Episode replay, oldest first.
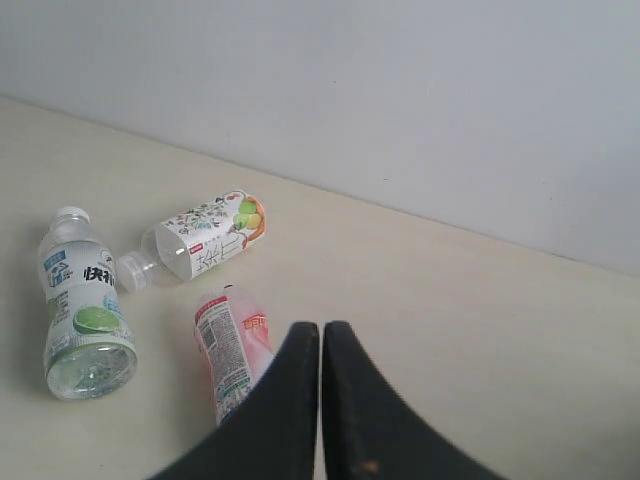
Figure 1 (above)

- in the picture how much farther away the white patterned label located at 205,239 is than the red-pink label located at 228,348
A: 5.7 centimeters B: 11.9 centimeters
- B
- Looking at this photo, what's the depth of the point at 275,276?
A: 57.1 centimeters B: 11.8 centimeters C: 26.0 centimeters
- A
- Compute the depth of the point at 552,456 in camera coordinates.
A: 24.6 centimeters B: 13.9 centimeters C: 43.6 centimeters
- C
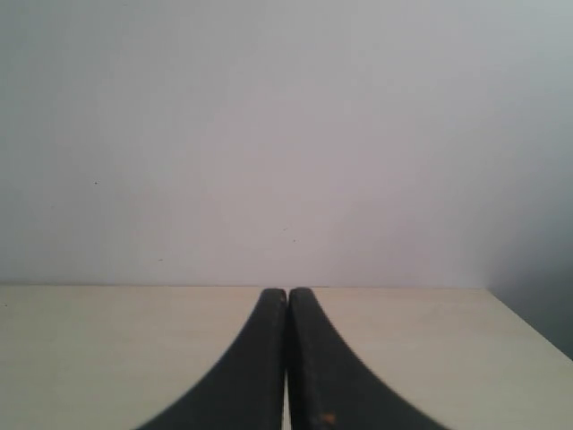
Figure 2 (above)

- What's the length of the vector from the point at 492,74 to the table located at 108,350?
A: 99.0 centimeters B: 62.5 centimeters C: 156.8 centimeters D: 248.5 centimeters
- B
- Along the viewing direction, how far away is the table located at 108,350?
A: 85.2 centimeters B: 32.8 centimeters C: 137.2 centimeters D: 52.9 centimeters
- D
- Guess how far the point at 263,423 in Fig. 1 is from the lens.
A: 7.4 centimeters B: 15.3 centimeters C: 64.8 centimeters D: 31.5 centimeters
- A
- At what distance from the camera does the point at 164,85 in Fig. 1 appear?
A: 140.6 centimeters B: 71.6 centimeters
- B
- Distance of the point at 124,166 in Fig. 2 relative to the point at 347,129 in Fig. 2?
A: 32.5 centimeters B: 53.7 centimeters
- A
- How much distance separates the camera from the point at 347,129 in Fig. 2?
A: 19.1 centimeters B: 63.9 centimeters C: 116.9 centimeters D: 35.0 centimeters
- B
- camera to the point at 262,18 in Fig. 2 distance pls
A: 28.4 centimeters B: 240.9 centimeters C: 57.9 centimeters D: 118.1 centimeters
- C
